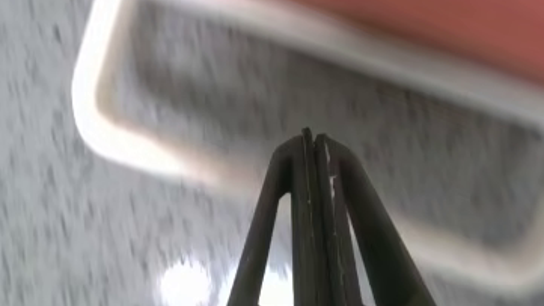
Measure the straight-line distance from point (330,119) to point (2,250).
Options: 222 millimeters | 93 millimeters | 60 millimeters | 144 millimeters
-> 144 millimeters
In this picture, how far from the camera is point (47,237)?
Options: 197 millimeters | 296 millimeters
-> 197 millimeters
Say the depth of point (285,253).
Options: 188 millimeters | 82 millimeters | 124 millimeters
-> 188 millimeters
